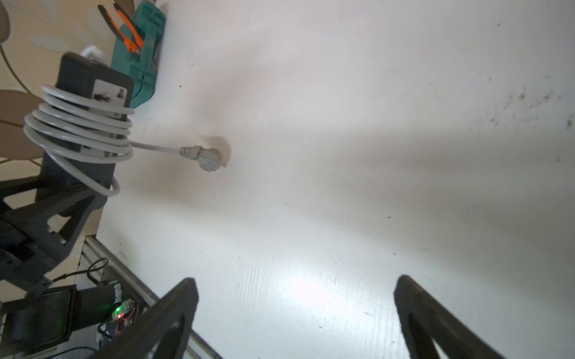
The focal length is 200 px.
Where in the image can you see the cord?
(77, 130)

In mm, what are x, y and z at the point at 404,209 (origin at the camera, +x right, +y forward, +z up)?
(100, 178, -28)

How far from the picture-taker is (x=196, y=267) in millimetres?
312

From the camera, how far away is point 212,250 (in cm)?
29.9

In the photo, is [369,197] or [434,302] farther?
[369,197]

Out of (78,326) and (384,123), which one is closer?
(384,123)

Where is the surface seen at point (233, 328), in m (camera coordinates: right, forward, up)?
(-0.074, 0.258, -0.181)

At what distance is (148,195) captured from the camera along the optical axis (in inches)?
16.82

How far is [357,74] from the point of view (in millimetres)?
222

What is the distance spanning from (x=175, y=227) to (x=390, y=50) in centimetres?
39.9

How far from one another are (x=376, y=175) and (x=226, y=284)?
0.234 m

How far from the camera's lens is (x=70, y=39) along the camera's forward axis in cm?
59.2

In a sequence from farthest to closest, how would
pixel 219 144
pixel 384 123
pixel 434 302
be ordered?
1. pixel 219 144
2. pixel 384 123
3. pixel 434 302

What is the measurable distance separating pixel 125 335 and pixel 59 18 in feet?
3.001

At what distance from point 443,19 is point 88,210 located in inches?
16.57

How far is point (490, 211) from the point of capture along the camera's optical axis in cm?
15.0

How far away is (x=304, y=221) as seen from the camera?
0.743 feet

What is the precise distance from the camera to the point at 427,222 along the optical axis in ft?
0.553
